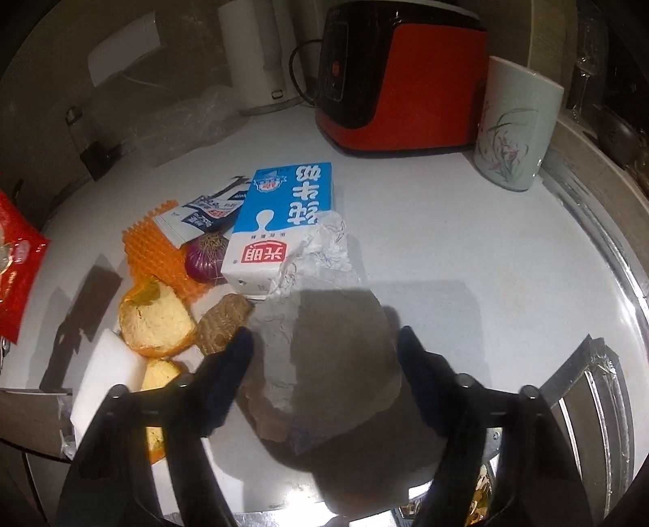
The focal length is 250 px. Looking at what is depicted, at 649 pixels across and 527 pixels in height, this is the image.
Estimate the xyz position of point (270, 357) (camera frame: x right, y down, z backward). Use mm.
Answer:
(-23, 38, -98)

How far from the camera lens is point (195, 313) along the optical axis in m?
0.169

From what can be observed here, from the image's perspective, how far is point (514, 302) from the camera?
0.144 m

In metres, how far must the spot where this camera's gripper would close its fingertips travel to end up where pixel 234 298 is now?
0.059

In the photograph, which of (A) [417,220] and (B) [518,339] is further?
(A) [417,220]

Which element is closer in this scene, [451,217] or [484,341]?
[484,341]

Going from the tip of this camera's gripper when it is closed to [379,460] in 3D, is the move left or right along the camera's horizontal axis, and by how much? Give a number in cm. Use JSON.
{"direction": "right", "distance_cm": 2.9}

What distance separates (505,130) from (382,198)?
0.494 ft

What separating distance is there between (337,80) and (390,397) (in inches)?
11.19

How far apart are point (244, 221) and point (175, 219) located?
8.9 centimetres

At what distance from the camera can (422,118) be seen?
214 millimetres

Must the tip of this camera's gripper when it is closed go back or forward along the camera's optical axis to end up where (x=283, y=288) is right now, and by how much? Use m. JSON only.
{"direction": "back", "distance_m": 0.019}

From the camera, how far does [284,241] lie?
14.3cm

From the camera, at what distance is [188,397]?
0.061 m

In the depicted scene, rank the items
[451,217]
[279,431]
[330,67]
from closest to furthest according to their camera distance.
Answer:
[279,431] < [451,217] < [330,67]

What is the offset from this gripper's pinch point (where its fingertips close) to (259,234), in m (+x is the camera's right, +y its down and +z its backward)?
(-0.041, -0.056, -0.020)

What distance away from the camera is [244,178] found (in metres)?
0.256

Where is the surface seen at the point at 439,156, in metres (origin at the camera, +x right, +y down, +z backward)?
(0.138, -0.132, -0.255)

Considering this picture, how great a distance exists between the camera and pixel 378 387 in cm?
9.8

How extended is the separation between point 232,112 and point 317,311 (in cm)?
37.5

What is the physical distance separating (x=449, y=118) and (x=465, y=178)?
70 millimetres

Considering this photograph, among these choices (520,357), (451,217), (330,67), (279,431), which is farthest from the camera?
(330,67)

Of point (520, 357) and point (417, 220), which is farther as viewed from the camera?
point (417, 220)

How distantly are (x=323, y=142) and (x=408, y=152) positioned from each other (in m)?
0.109

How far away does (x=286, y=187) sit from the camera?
173 mm

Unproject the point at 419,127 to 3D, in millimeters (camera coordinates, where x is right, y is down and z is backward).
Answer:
(101, -148, -222)

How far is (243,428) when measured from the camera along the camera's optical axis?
0.395 ft
